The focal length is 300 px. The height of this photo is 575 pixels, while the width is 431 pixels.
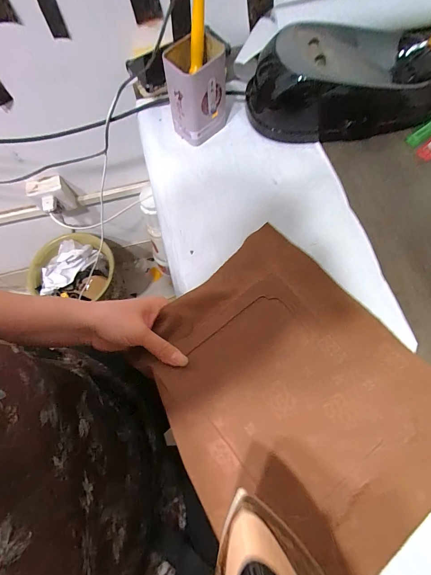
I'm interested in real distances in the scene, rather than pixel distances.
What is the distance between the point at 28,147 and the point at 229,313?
0.58m

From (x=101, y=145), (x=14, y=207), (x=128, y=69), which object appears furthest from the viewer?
(x=14, y=207)

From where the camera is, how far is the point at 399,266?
40.7cm

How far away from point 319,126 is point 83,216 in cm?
69.2

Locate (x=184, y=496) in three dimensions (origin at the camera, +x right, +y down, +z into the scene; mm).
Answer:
(-48, 317, 455)

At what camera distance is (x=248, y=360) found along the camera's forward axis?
34.9cm

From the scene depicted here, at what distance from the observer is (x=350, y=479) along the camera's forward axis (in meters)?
0.32

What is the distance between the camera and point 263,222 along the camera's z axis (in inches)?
16.90

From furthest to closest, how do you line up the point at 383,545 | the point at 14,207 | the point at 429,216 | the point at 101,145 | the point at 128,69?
the point at 14,207, the point at 101,145, the point at 128,69, the point at 429,216, the point at 383,545

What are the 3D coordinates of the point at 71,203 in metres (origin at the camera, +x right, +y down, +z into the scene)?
(-0.375, -0.218, 0.780)

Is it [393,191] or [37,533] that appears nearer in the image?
[37,533]

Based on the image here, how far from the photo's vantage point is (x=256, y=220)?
42.9cm

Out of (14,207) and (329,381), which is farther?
(14,207)

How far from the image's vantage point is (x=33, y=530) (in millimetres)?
198

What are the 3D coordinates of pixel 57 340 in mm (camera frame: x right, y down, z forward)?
(-180, 61, 341)

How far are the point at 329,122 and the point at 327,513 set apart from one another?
1.623 feet

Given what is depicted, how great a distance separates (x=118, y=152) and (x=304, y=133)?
445 millimetres

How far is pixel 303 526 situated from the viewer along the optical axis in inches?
11.90

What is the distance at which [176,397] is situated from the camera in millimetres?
334

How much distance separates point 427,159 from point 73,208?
30.25 inches

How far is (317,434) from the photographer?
32.8 centimetres

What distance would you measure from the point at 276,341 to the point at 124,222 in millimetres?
690

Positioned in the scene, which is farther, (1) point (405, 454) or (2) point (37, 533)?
(1) point (405, 454)
